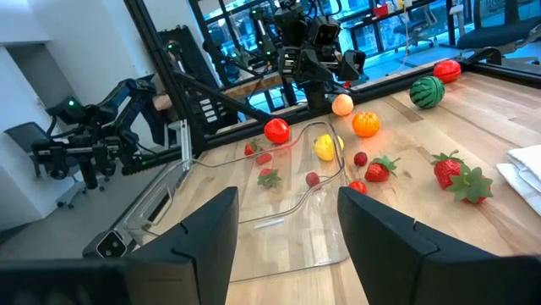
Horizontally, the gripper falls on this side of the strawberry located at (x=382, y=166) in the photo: left
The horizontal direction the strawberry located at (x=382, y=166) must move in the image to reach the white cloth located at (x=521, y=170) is right.
